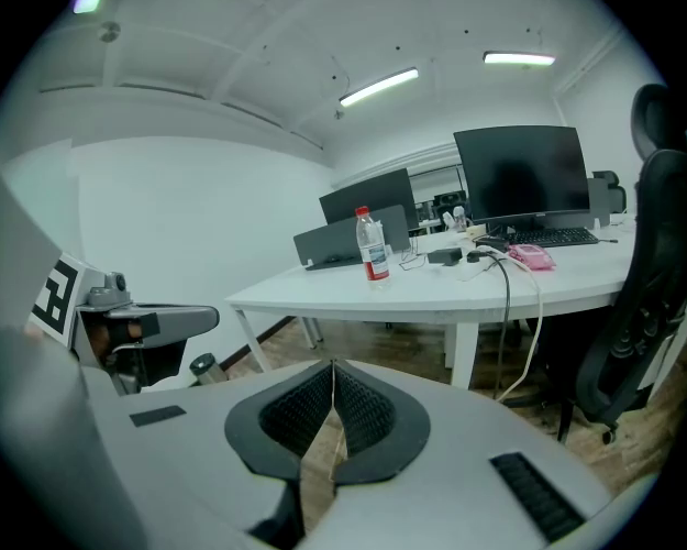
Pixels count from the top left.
What's the camera's distance to point (201,177)?
A) 1265 mm B) 673 mm
A
Depth estimate for point (264,297), please.
A) 1486 mm B) 162 mm C) 710 mm D) 340 mm
C
Range to point (379,212)?
A) 201 mm B) 97 mm C) 858 mm D) 415 mm
C
Point (316,415) — depth?
A) 79 mm B) 114 mm
A
